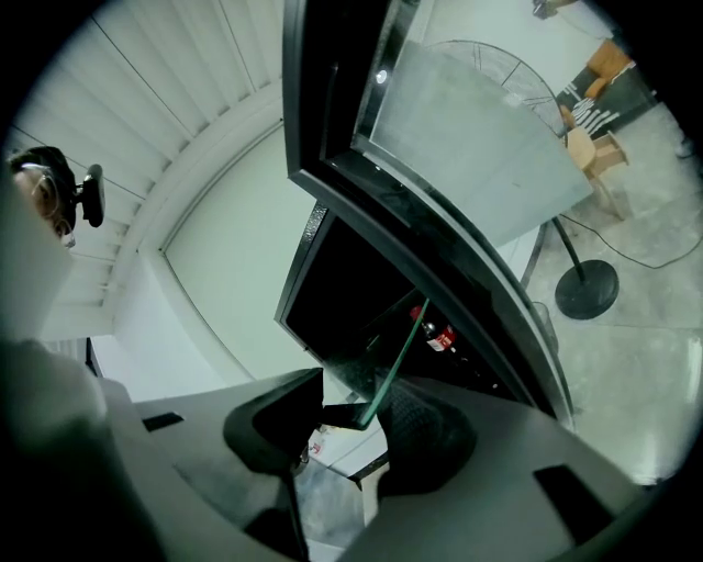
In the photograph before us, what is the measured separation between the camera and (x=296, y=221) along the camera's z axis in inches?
41.66

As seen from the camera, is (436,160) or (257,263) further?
(257,263)

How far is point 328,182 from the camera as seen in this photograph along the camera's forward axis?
0.10 meters

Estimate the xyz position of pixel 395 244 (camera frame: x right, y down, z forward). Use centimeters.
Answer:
(2.7, -2.4, 9.8)

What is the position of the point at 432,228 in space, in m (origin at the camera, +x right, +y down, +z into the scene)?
(0.050, -0.034, 0.094)

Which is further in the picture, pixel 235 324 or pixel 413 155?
pixel 235 324

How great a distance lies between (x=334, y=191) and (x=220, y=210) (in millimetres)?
1499

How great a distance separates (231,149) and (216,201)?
48.6 cm

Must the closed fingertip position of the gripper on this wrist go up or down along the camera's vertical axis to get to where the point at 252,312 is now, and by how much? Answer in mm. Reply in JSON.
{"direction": "down", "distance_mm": 139}

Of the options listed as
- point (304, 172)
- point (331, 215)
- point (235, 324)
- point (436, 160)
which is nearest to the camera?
point (436, 160)

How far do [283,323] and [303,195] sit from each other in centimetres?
102.6

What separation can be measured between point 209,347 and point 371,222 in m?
1.33

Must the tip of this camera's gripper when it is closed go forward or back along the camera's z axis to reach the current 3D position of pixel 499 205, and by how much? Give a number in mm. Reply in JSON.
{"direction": "back", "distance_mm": 36}

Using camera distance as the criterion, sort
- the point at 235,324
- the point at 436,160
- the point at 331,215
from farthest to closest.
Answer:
1. the point at 235,324
2. the point at 331,215
3. the point at 436,160

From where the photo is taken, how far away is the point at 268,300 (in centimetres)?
100.9

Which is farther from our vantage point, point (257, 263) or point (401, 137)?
point (257, 263)

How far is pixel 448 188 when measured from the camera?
8.2 centimetres

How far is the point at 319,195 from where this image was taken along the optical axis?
0.11m

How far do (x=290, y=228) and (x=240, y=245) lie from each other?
0.39 meters

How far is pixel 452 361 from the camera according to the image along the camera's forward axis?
295 mm

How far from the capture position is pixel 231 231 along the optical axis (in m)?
1.04

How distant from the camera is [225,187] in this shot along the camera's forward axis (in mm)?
1071

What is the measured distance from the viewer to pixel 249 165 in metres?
1.09

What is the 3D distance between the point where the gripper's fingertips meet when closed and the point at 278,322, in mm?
321

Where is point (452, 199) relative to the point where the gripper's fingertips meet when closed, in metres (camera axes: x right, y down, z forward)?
(0.067, -0.104, -0.022)

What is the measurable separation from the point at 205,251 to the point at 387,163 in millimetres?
1486

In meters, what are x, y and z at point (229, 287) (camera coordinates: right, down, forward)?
(-0.857, 0.025, 1.009)
